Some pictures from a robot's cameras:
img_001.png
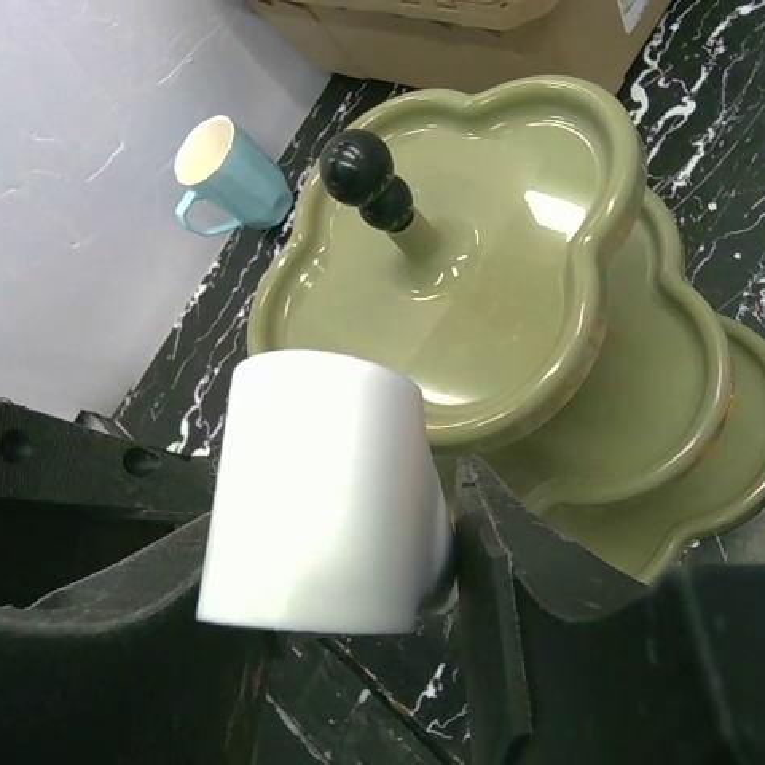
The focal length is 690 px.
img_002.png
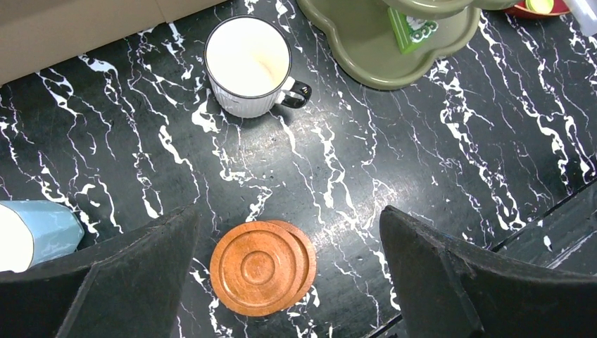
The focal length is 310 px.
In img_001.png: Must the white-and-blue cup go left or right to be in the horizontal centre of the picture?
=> Right.
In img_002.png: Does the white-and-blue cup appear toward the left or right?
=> Left.
